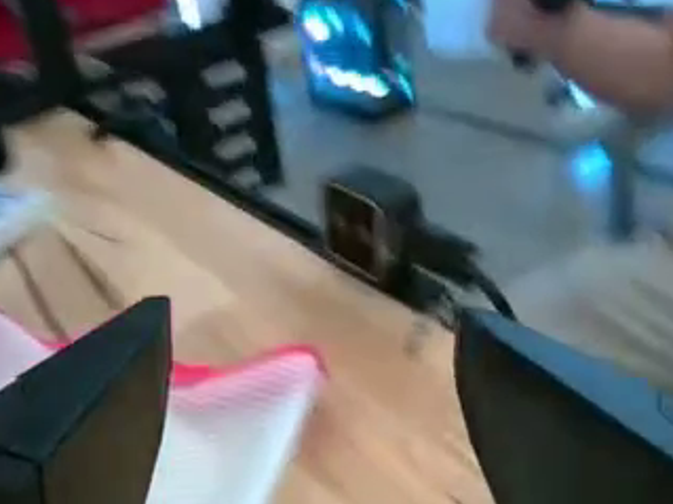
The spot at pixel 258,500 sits 22 cm from the camera.
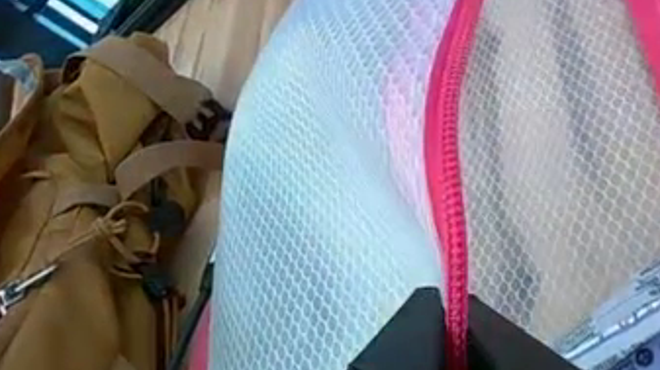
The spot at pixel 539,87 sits 22 cm from the camera.
